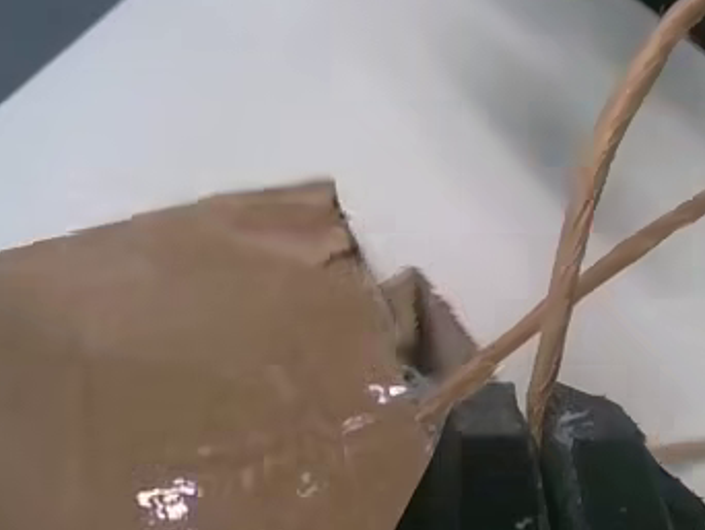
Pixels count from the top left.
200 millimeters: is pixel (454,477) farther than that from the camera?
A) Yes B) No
B
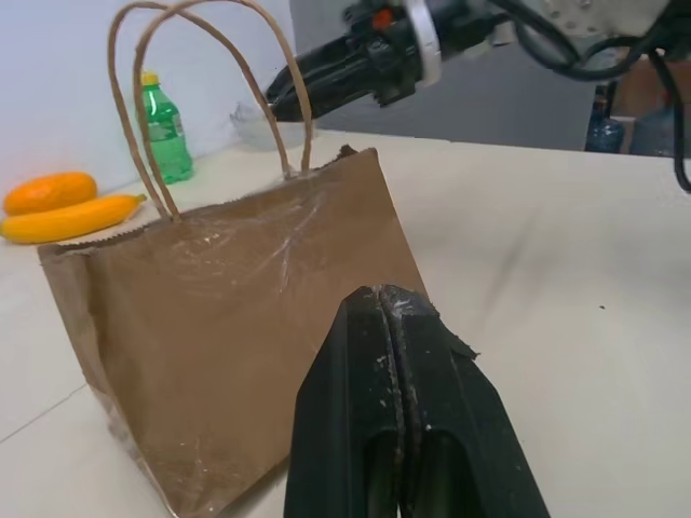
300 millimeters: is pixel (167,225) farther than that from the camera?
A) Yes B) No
B
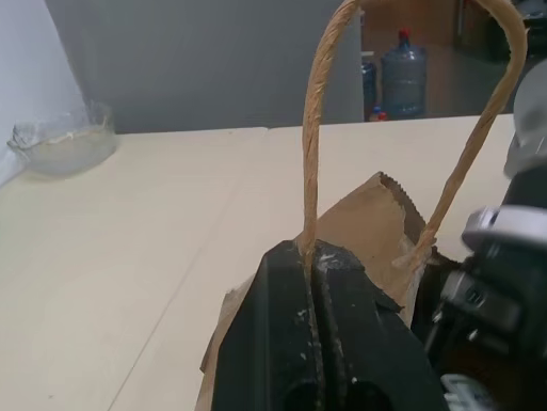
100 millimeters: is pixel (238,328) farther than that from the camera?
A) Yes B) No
B
